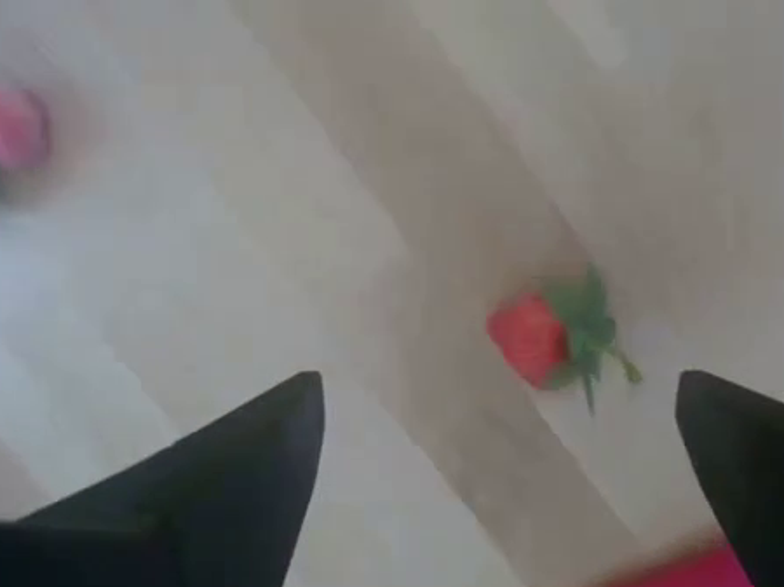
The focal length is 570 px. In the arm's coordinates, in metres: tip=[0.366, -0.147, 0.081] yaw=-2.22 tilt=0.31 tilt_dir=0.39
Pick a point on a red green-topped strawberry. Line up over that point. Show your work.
Red green-topped strawberry: pixel (554, 330)
Going straight down, the gripper lands at: (533, 337)
Error right in the image ≈ 0.006 m
Error up in the image ≈ 0.002 m
Image right, in the arm's axes = (cos(yaw), sin(yaw)) = (cos(-2.22), sin(-2.22)) = (-0.605, -0.797)
Image up, in the arm's axes = (-sin(yaw), cos(yaw)) = (0.797, -0.605)
Move = error right * image right + error up * image up = 0.006 * (-0.605, -0.797) + 0.002 * (0.797, -0.605) = (-0.002, -0.006) m
Goal = tip + move = (0.366, -0.147) + (-0.002, -0.006) = (0.364, -0.153) m
Distance to move = sqrt((-0.002)^2 + (-0.006)^2) = 0.006 m
Lined up before moving (within 0.02 m)? 0.006 < 0.02, so yes
